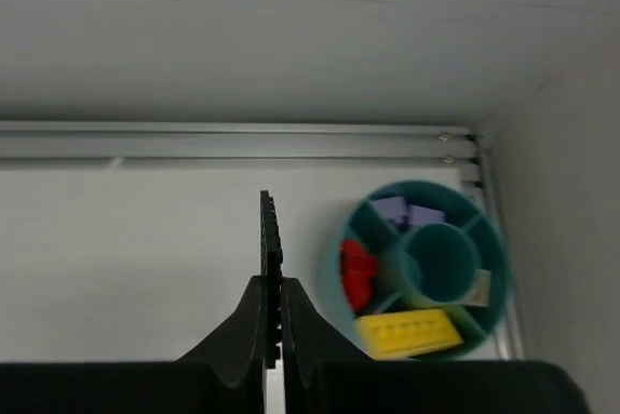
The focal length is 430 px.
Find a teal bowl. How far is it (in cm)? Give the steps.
Pixel: (465, 244)
Opposite edges: (323, 252), (510, 286)
Apparent size = sqrt((510 - 323)**2 + (286 - 252)**2) = 190 px
Actual size ~ 15.5 cm
Depth = focal length * actual size / apparent size = 430 * 15.5 / 190 = 35.1 cm
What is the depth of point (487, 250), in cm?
36.6
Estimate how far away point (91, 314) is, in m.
0.380
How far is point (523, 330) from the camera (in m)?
0.454
